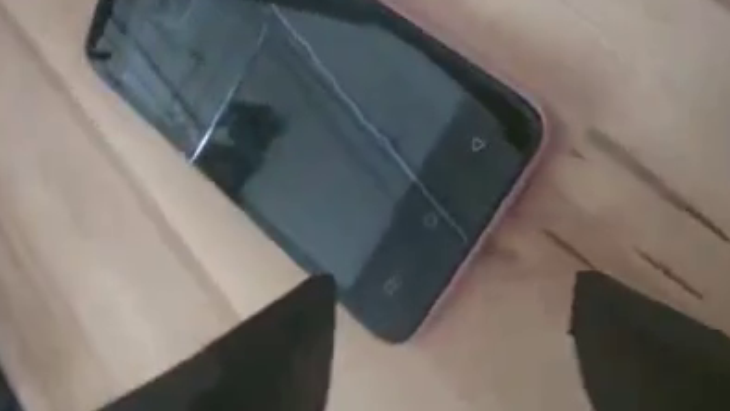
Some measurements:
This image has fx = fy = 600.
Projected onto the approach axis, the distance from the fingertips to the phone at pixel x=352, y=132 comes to 5 cm.
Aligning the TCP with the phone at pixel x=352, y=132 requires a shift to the left.
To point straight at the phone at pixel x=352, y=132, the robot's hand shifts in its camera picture up.
